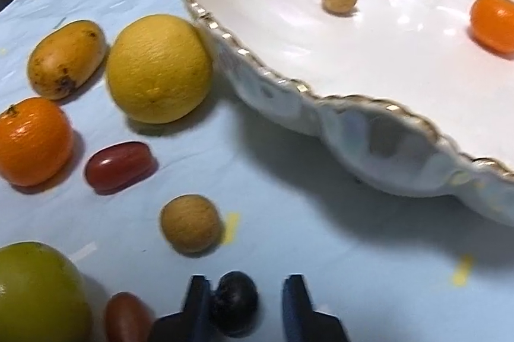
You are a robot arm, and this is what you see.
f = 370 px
To be horizontally centred in the wrist-camera photo, does the red date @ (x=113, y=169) need to move right or left? Format: JSON
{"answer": "right"}
With fingers that open to 1.7 inches, is the red date too wide for the gripper to close around it? Format: JSON
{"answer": false}
